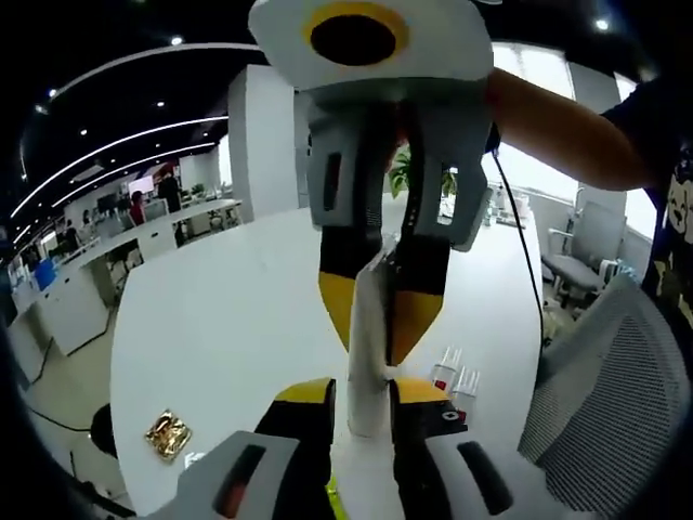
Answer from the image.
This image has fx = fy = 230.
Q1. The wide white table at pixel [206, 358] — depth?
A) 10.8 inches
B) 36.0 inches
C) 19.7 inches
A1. A) 10.8 inches

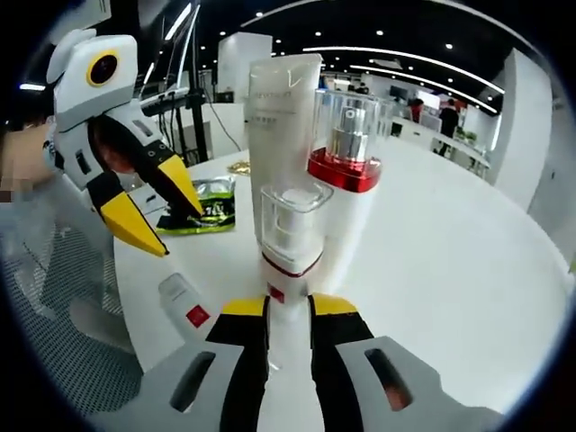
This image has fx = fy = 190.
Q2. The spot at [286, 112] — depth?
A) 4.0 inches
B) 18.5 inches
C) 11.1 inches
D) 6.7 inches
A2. A) 4.0 inches

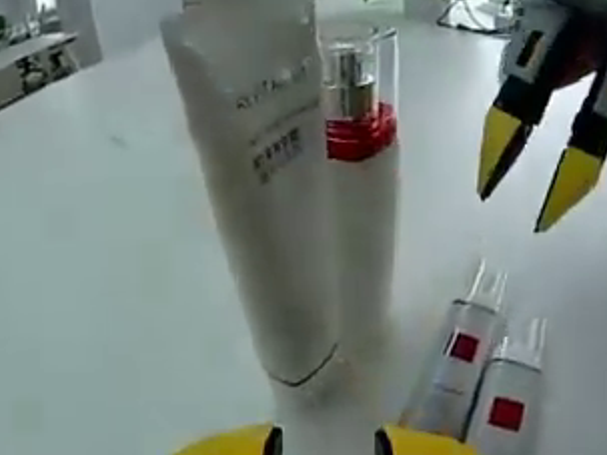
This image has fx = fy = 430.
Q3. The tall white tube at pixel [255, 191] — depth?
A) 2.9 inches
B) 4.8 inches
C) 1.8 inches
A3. B) 4.8 inches

